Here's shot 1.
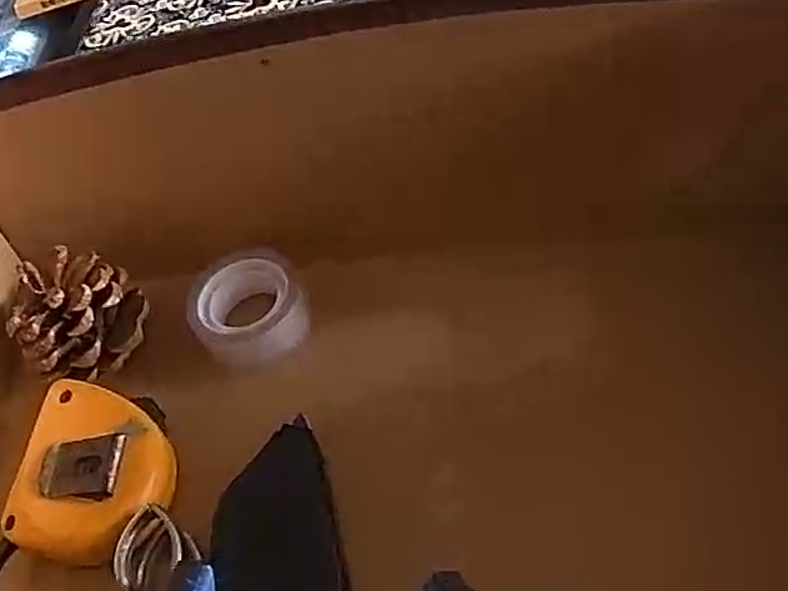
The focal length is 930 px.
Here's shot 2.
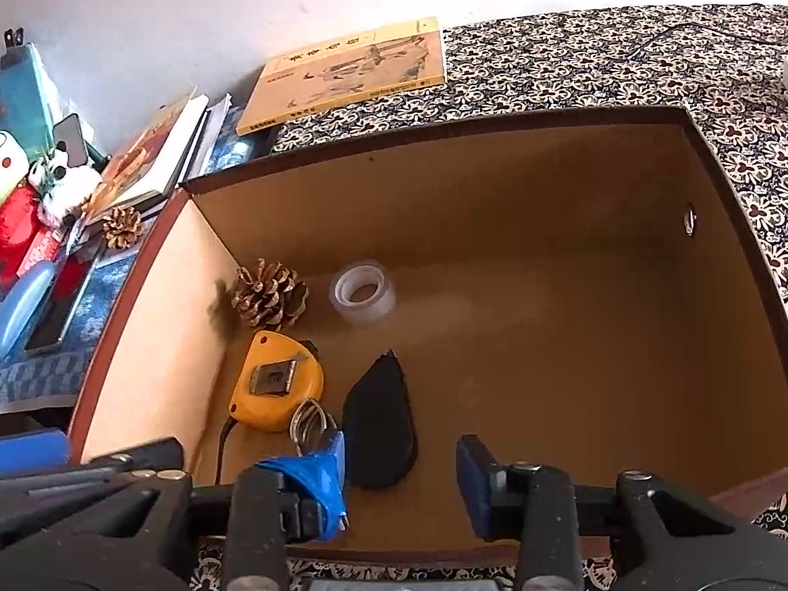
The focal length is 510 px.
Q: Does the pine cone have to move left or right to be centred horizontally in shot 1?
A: right
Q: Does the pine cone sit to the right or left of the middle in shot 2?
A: left
